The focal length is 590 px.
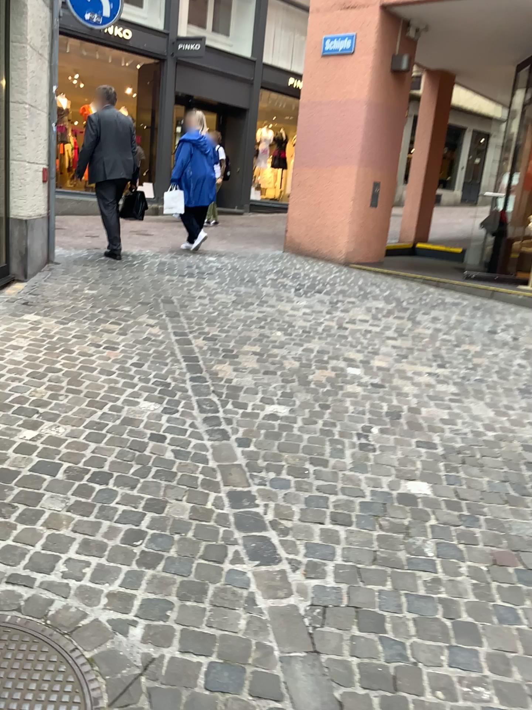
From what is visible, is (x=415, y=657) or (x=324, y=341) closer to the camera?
(x=415, y=657)

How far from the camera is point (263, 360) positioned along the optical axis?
3.92m

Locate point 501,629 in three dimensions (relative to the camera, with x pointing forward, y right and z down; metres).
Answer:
(1.85, 0.74, 0.88)

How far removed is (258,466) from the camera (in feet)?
8.75

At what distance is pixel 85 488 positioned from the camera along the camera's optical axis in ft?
7.60

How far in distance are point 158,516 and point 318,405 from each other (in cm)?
134

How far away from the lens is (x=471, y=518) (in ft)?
7.86

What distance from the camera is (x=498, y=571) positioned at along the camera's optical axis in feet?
6.90

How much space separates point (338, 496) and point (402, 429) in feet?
2.54

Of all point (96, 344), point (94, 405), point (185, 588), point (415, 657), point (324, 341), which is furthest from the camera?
point (324, 341)

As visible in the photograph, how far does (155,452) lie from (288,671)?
123 centimetres

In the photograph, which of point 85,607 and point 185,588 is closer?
point 85,607

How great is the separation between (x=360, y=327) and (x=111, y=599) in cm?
340

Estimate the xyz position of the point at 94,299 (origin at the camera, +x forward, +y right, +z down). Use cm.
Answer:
(484, -139, -39)

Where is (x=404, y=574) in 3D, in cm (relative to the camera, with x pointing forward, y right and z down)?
(206, 49, 79)

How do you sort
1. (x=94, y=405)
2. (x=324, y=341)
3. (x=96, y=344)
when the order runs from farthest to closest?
(x=324, y=341) > (x=96, y=344) > (x=94, y=405)

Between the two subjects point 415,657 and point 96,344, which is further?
point 96,344

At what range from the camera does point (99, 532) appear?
6.85 feet

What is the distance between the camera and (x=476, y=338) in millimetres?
4812

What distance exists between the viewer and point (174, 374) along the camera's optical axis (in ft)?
11.6

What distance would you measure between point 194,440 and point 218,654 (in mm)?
1231

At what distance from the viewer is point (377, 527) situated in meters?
2.31

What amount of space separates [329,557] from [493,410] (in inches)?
68.7
